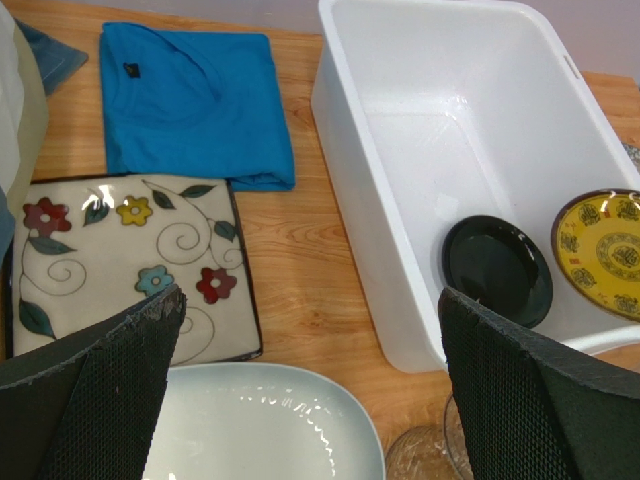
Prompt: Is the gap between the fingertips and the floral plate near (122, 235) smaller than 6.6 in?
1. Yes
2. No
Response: 2. No

